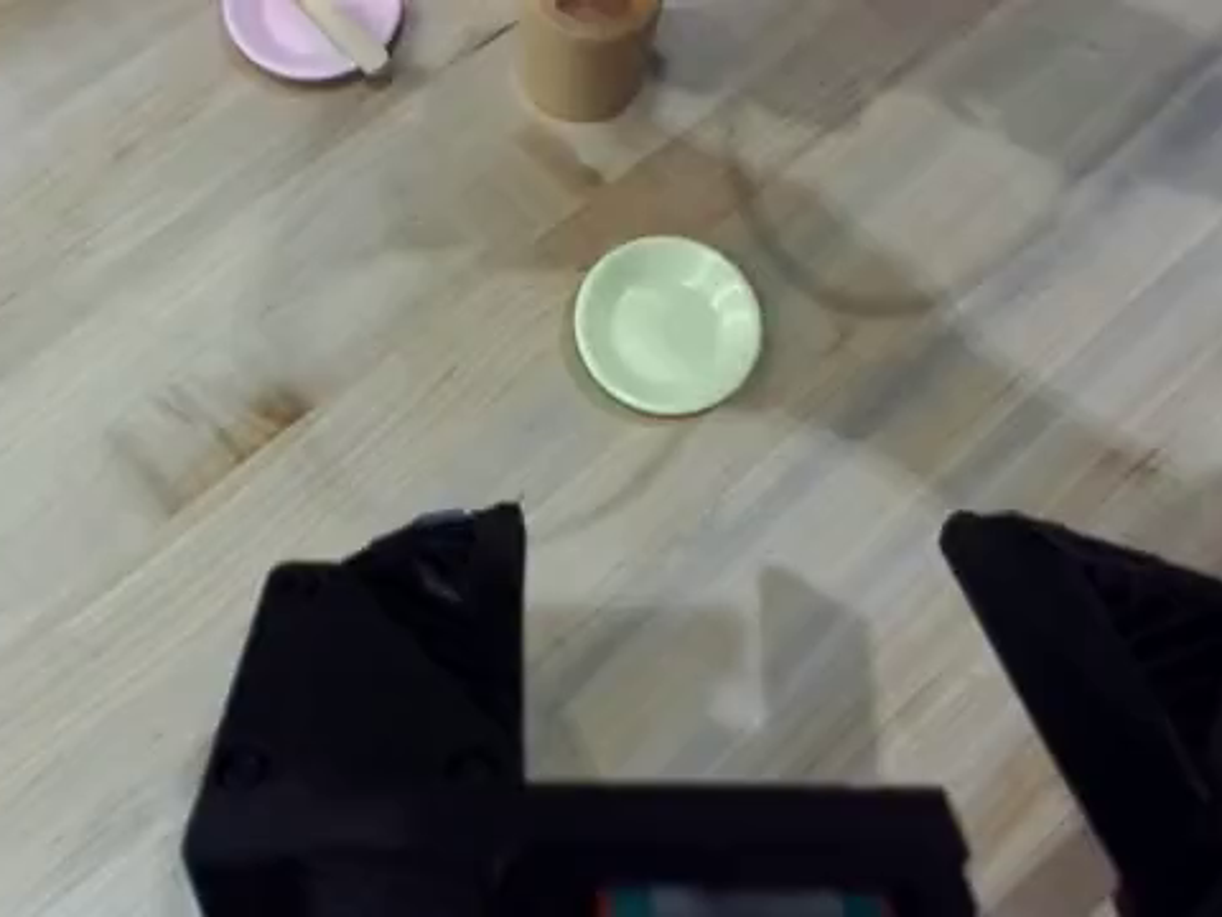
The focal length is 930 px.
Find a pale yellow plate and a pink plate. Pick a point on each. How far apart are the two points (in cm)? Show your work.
Pale yellow plate: at (668, 309), depth ≈ 40.0 cm
Pink plate: at (276, 36), depth ≈ 41.9 cm
Gap in the image plane ≈ 21.5 cm
Depth gap = 41.9 - 40.0 = 1.9 cm
Straight-line distance = √(gap in the image plane² + depth gap²) = √(21.5² + 1.9²) = 21.6 cm
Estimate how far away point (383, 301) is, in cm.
39.9
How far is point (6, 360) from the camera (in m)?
0.385
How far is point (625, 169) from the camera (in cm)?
41.9
